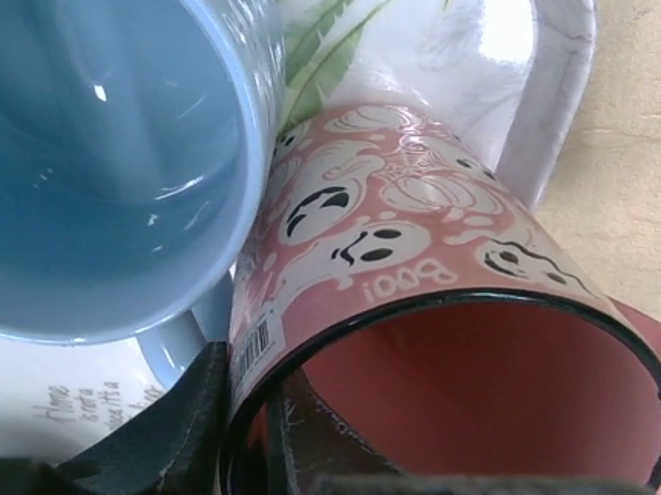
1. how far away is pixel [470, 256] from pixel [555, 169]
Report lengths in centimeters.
around 13.6 centimeters
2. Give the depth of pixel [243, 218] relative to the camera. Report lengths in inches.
around 4.7 inches
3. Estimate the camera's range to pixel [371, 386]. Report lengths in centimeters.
around 17.8 centimeters
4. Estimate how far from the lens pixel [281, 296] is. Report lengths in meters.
around 0.116 meters
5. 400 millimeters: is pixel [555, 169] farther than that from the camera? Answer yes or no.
no
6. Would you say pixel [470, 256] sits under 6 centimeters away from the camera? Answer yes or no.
no
